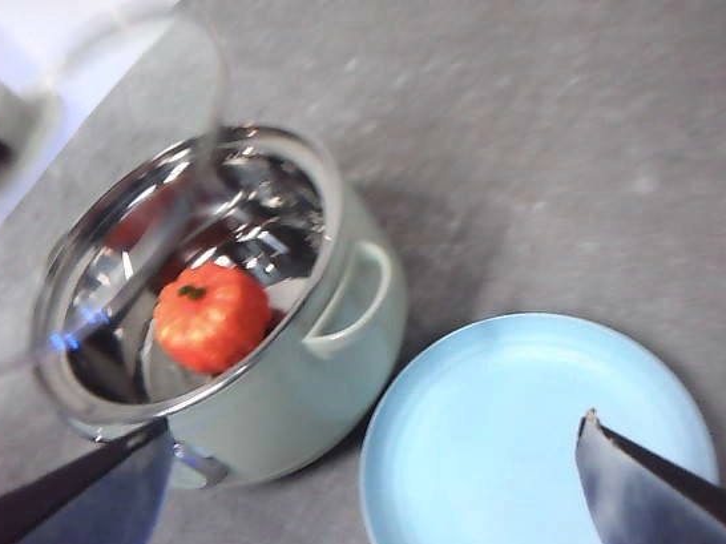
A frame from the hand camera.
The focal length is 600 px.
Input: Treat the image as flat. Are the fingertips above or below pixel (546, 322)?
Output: below
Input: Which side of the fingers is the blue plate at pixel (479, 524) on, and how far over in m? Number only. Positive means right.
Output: +0.062
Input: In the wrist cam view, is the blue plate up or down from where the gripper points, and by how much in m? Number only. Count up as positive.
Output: -0.171
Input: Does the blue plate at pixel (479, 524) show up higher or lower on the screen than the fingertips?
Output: lower
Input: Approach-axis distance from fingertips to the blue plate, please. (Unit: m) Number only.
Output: 0.172
